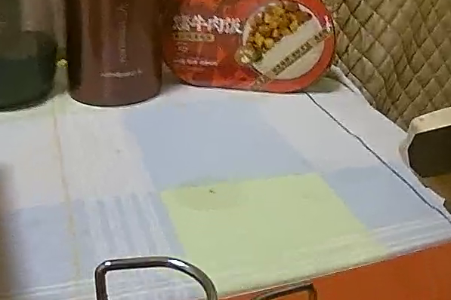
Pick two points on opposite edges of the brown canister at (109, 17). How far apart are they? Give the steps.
Real span ~ 10.4 cm
Edge pixels: (66, 18), (161, 16)
Apparent span = sqrt((161 - 66)**2 + (18 - 16)**2) = 95 px
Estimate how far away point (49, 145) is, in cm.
53.1
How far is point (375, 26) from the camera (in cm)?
76.3
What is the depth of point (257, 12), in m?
0.64
